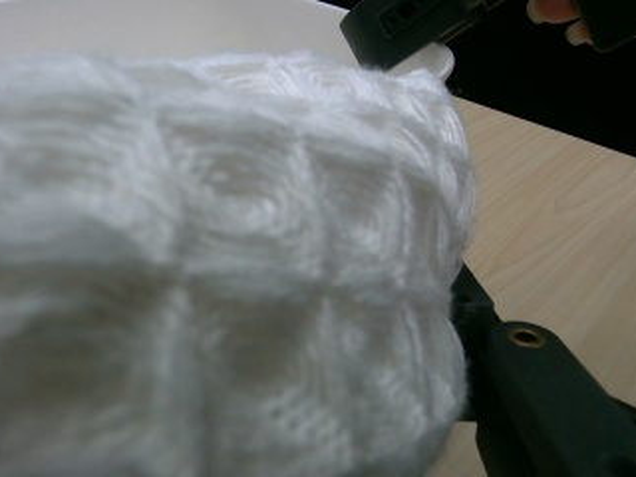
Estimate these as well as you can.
Relative to the camera, the point at (485, 185) sits at a depth of 34.4 cm.
From the lens, the point at (491, 396) is about 7.5 cm away.
The nearer to the camera, of the point at (28, 221) and the point at (579, 293), is the point at (28, 221).
